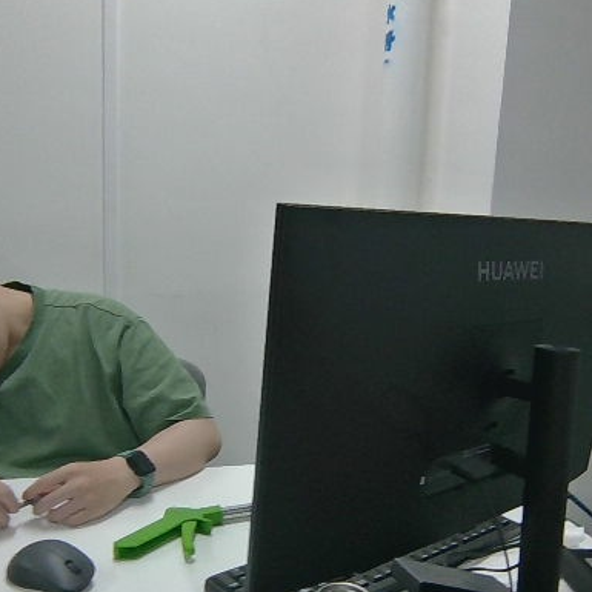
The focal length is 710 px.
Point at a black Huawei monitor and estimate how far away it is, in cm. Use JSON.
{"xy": [411, 317], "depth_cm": 59.3}
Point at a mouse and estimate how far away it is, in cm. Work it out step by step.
Position in the image: (51, 566)
Edges: (15, 556), (90, 576)
Span in pixels = √((90 - 15)² + (576 - 556)²) = 78 px
Real span ≈ 9.3 cm
Distance = focal length × real span / span in pixels = 710 × 9.3 / 78 = 84.7 cm
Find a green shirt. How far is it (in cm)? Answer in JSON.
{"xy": [93, 382], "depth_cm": 121.8}
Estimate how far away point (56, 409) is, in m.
1.21
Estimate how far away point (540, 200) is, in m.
1.90
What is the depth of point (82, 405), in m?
1.22
